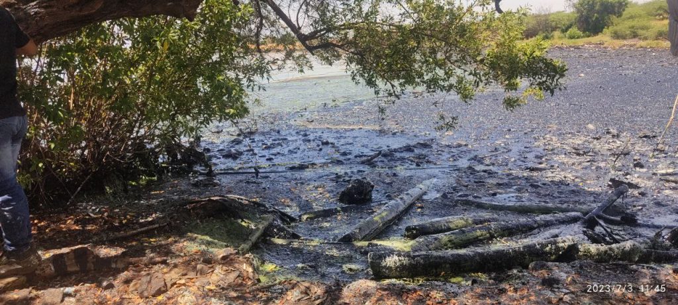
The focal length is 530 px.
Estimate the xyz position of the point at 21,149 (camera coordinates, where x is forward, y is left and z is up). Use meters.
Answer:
(6.58, 3.94, 0.04)

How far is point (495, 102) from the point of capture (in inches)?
830

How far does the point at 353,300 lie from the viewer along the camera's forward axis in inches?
185

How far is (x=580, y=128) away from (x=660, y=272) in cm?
1104

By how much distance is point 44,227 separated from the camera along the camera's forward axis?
253 inches

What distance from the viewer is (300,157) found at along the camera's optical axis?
44.8ft

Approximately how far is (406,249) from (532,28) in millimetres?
56676

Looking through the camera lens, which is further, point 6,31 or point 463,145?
point 463,145

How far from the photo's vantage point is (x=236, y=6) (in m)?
7.89

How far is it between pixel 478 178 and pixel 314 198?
3.51 m

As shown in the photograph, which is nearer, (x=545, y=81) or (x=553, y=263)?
(x=553, y=263)

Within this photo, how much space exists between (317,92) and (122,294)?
2403 centimetres

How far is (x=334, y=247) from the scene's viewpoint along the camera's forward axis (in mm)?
6527

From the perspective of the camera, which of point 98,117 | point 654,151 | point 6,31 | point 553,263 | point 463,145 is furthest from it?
point 463,145

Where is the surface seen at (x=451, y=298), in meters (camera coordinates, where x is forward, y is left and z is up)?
(4.76, -1.01, -1.31)

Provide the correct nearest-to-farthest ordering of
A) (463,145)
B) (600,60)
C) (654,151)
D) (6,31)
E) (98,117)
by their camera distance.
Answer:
(6,31), (98,117), (654,151), (463,145), (600,60)

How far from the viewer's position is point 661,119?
1564 cm

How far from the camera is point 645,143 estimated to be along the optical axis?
41.4 feet

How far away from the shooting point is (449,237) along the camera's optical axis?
6570mm

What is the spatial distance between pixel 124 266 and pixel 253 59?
6.65 metres

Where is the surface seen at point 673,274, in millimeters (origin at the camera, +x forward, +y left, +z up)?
(5043, -3185, -1166)

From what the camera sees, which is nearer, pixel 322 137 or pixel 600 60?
pixel 322 137

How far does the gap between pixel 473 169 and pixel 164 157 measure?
6.67m
